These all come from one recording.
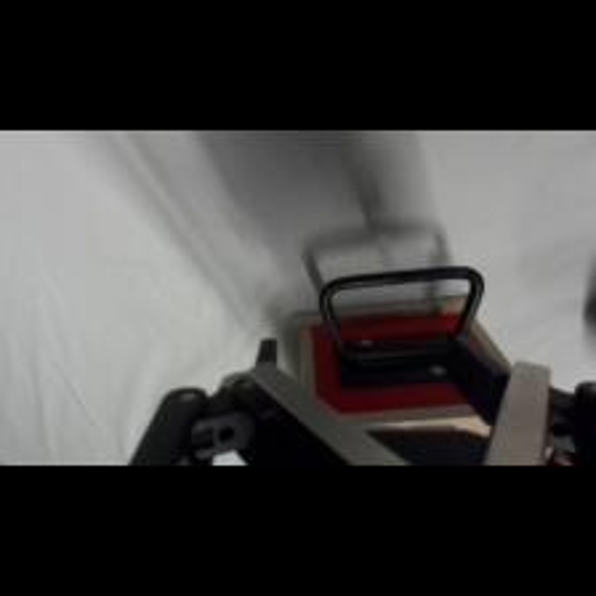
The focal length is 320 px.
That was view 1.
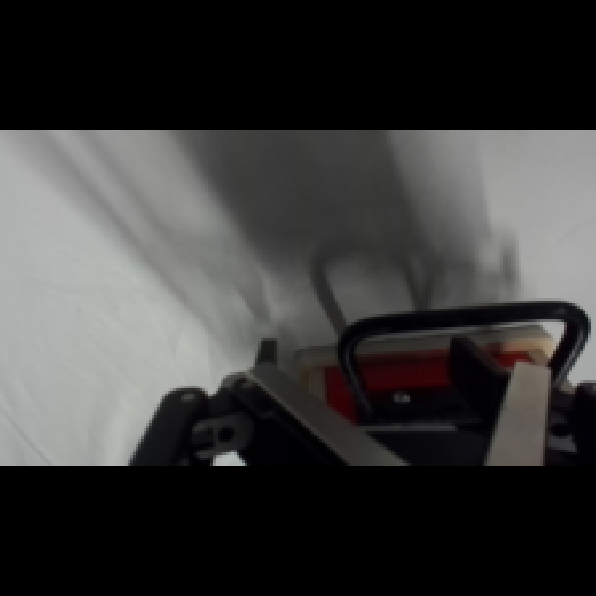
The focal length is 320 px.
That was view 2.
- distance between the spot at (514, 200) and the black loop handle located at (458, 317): 6 centimeters
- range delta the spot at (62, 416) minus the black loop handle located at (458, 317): 10 centimeters
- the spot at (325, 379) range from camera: 19 centimeters
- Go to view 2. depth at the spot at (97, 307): 18 centimeters
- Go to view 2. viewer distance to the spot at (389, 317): 14 centimeters
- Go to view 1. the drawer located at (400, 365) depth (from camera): 22 centimeters
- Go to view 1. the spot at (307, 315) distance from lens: 26 centimeters
